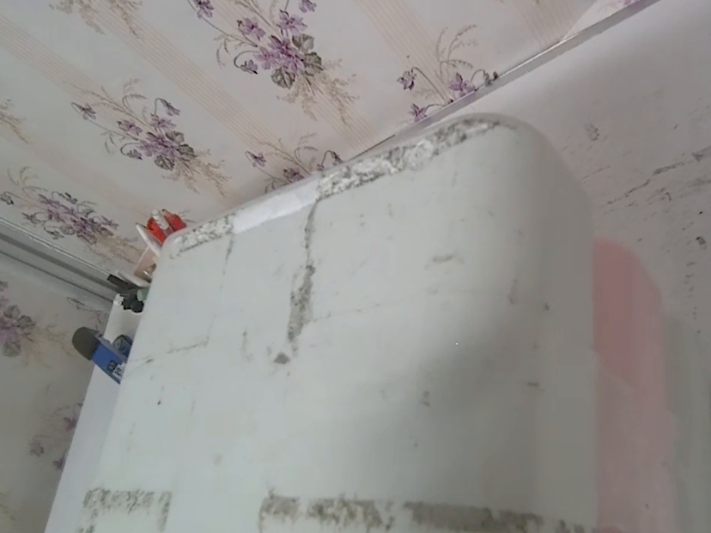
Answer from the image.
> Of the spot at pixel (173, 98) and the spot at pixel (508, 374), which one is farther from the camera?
spot at pixel (173, 98)
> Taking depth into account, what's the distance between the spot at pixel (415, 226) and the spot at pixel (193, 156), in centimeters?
60.1
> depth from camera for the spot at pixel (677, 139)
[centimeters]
37.7
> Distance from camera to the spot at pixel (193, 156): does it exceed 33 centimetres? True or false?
true
